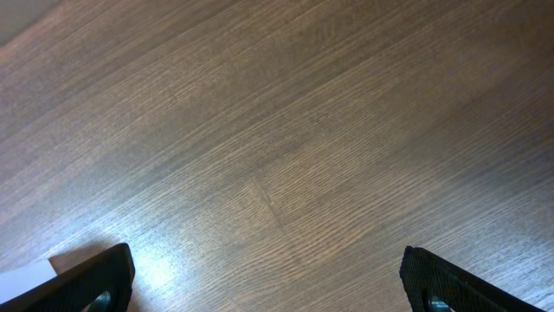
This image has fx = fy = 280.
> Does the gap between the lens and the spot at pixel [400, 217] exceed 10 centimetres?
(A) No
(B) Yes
B
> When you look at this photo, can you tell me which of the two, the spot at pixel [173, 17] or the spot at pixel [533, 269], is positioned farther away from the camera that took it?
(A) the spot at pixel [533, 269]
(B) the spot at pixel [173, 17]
B
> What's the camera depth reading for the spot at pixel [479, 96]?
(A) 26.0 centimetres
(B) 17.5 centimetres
A
